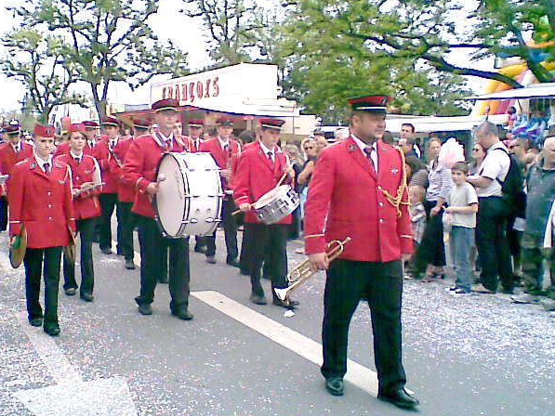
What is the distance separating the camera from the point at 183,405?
13.9 feet

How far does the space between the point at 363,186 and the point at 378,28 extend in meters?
16.2

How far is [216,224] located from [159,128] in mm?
1128

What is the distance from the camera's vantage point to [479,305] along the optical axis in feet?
23.4

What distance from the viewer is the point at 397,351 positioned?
4379 millimetres

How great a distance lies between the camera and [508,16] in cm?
1838

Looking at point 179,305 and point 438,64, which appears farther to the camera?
point 438,64

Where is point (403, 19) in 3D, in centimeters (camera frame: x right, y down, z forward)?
(382, -571, 2042)

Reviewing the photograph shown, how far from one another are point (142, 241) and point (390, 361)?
2.90m

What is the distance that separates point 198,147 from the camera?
9.47m

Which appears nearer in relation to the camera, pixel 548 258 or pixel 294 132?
pixel 548 258

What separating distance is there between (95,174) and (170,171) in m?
2.01

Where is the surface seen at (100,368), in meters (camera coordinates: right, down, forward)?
(-1.30, 1.18, 4.89)

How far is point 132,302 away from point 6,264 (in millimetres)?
2884

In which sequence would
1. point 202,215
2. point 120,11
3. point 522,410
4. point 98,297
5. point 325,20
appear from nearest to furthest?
1. point 522,410
2. point 202,215
3. point 98,297
4. point 325,20
5. point 120,11

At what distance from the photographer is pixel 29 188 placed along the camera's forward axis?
5718mm

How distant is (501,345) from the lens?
18.7 feet

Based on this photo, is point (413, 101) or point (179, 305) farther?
point (413, 101)

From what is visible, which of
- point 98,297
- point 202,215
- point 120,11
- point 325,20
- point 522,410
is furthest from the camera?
point 120,11

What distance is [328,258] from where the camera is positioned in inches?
177

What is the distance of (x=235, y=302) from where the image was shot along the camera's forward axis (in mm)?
7022

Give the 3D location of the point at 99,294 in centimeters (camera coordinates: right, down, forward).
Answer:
(-192, 94, 718)

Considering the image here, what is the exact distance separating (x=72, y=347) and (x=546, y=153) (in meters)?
5.19
